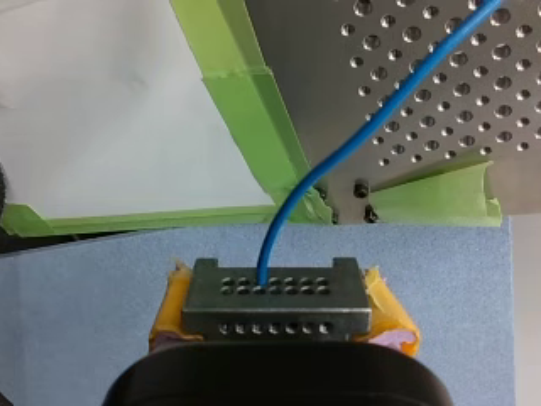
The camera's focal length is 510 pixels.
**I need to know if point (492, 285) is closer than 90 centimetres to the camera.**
Yes.

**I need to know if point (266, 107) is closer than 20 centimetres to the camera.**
No.

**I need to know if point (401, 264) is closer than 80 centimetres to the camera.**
Yes.

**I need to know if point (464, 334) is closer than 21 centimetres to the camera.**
No.

